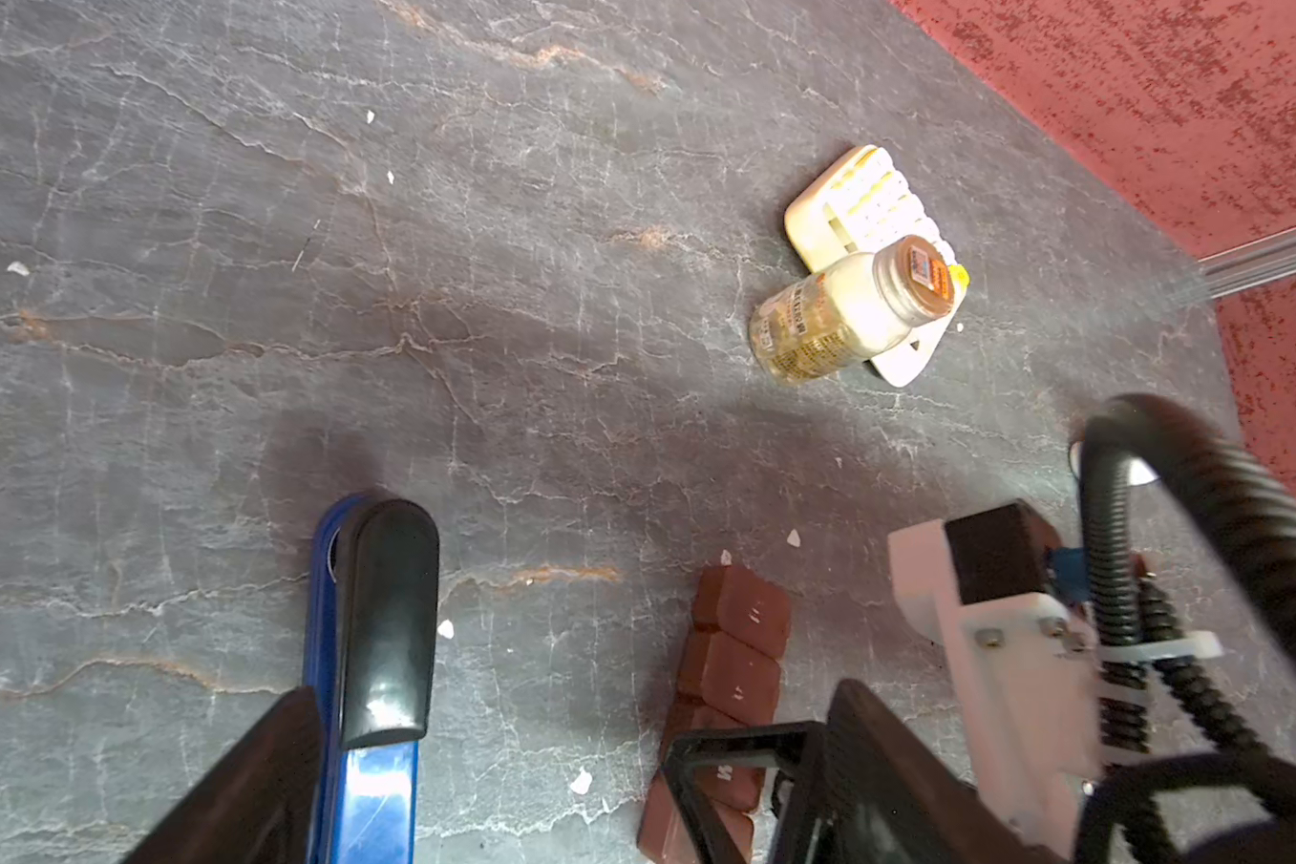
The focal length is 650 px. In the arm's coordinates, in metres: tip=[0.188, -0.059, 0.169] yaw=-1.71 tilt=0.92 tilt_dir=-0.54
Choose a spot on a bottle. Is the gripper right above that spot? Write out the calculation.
Bottle: at (858, 306)
Going straight down, the gripper lands at: (392, 671)
Error right in the image ≈ 0.207 m
Error up in the image ≈ 0.142 m
Image right, in the arm's axes = (cos(yaw), sin(yaw)) = (cos(-1.71), sin(-1.71)) = (-0.139, -0.990)
Image up, in the arm's axes = (-sin(yaw), cos(yaw)) = (0.990, -0.139)
Move = error right * image right + error up * image up = 0.207 * (-0.139, -0.990) + 0.142 * (0.990, -0.139) = (0.112, -0.225) m
Goal = tip + move = (0.188, -0.059) + (0.112, -0.225) = (0.300, -0.284) m
Distance to move = sqrt(0.112^2 + (-0.225)^2) = 0.251 m
Lined up (within 0.02 m)? 0.251 >= 0.02, so no
